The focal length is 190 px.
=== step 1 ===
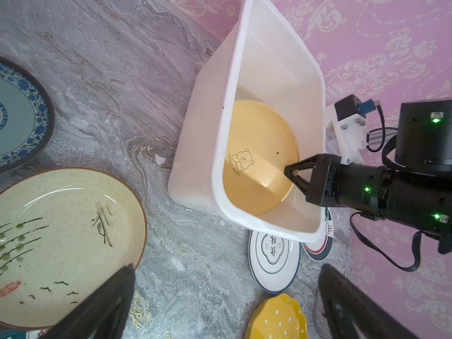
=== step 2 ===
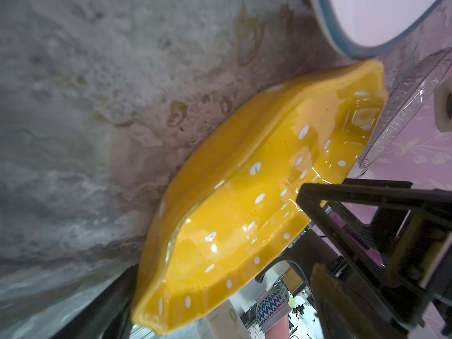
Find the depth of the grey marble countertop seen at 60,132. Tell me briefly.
Roughly 0.047 m.

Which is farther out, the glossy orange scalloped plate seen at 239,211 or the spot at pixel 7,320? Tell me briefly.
The glossy orange scalloped plate seen at 239,211 is the farther one.

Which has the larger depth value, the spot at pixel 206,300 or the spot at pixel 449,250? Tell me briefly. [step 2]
The farther one is the spot at pixel 206,300.

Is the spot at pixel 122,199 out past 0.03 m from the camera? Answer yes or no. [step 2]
yes

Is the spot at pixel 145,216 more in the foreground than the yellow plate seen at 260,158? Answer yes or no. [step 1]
yes

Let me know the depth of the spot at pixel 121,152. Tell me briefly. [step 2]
The depth is 0.060 m.

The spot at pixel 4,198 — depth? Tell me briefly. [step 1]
0.218 m.

